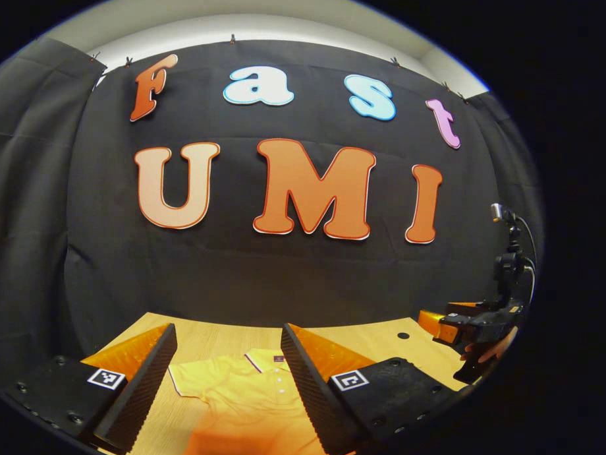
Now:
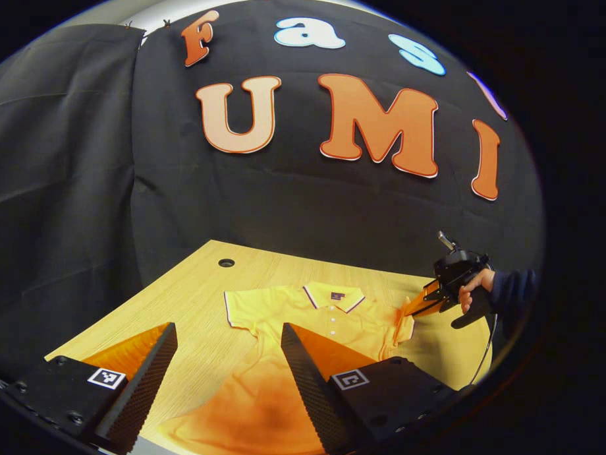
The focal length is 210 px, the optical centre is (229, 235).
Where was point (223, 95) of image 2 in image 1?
[161, 162]
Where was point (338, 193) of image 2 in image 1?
[271, 265]
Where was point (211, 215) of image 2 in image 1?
[145, 288]
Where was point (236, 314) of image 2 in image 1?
[183, 385]
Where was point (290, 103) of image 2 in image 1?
[227, 173]
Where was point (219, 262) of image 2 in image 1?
hidden
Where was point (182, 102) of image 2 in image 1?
[122, 163]
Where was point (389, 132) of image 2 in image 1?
[322, 200]
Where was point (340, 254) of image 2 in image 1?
[278, 321]
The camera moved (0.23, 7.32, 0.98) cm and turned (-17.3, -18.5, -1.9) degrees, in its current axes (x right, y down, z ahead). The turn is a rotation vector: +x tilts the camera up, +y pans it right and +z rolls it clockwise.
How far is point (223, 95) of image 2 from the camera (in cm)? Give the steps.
Match in image 1: (161, 162)
Lens distortion: too large to triangulate
Depth by eye ≈ 57.9 cm
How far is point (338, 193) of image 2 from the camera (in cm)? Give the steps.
Match in image 1: (271, 265)
Lens distortion: too large to triangulate
Depth by eye ≈ 57.3 cm
